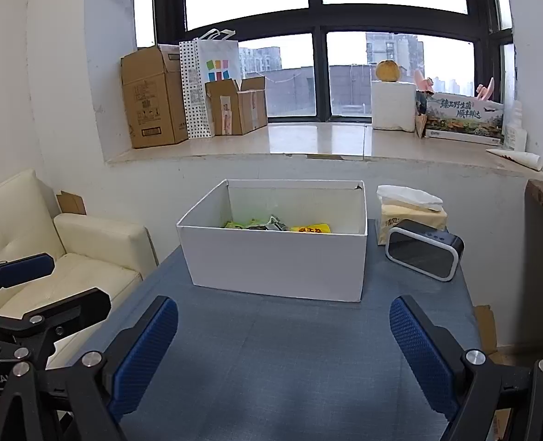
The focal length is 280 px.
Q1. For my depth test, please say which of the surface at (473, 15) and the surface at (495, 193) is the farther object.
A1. surface at (473, 15)

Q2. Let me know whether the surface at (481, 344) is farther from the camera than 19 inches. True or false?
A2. false

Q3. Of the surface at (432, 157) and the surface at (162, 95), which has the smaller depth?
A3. surface at (432, 157)

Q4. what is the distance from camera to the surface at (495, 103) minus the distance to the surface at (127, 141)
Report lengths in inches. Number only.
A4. -13.9

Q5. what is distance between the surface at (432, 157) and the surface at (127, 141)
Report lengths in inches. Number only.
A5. 42.9

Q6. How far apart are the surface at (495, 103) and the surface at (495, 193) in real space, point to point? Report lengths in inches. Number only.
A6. 15.5

